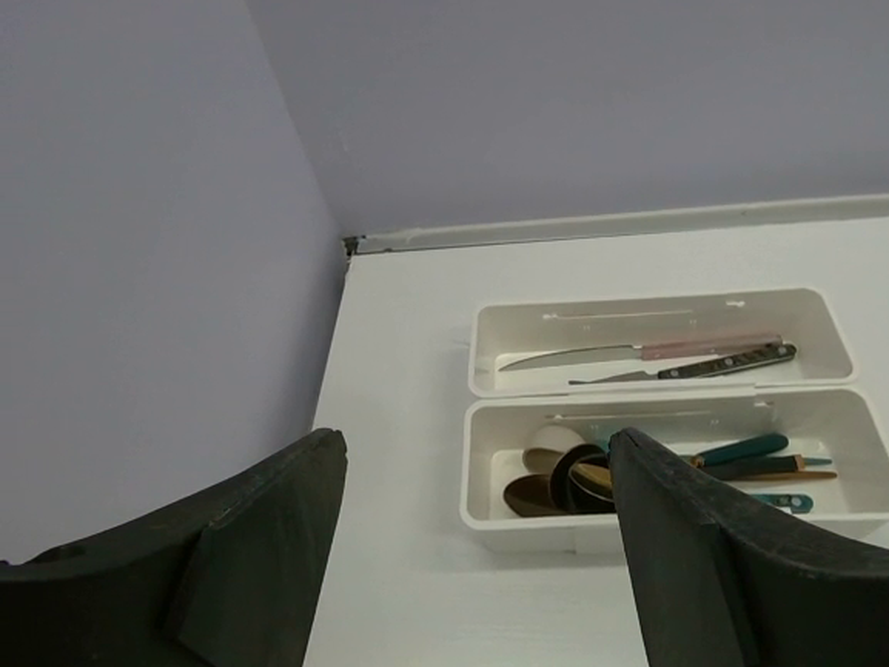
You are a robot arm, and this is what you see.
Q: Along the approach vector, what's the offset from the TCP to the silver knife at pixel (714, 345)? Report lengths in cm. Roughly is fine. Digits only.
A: 25
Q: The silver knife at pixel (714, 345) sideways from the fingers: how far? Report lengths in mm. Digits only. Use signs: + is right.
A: +187
